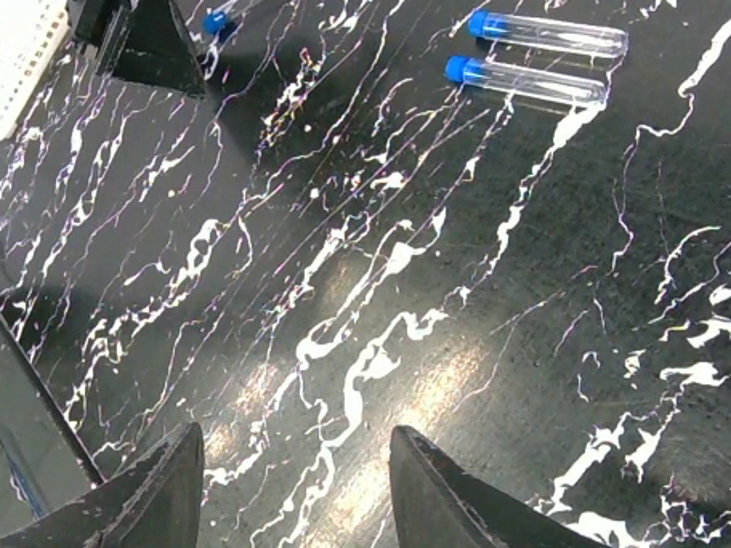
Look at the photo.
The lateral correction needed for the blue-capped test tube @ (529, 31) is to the right.
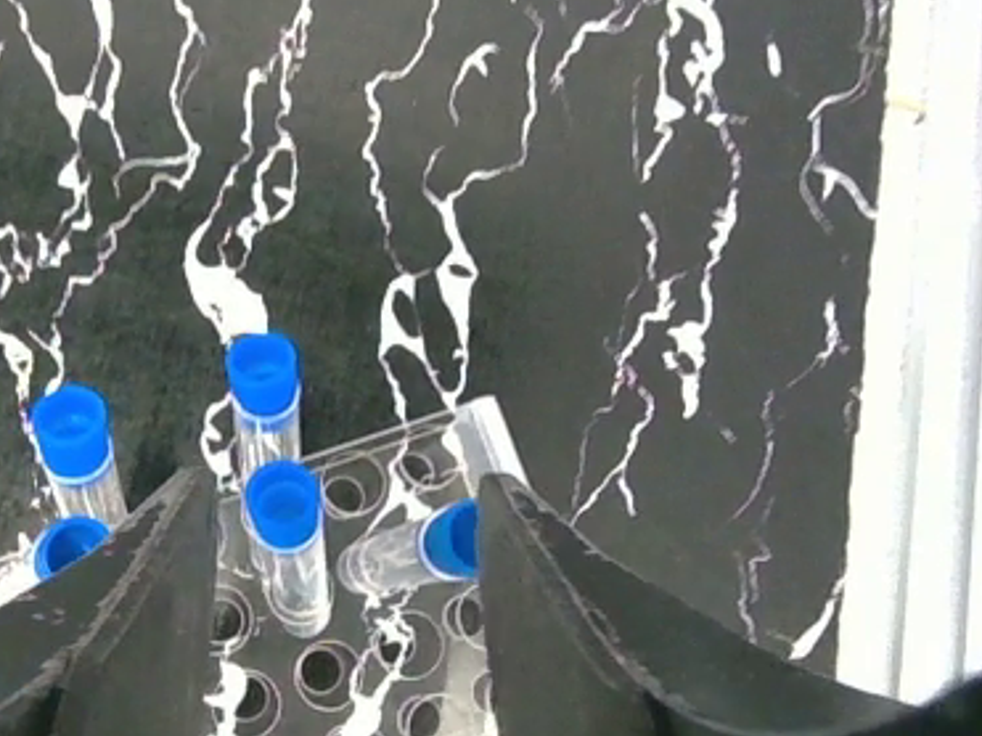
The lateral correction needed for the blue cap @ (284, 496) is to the left.
